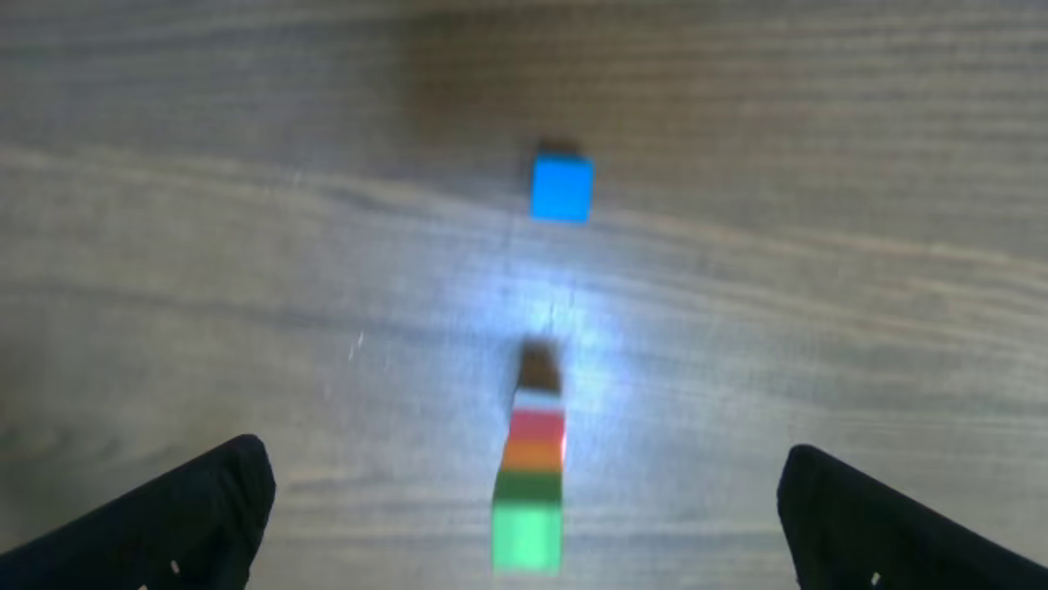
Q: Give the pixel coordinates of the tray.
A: I don't see any tray in this image.
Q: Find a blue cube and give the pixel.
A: (559, 187)
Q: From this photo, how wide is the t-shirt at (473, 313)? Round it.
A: I don't see any t-shirt in this image.
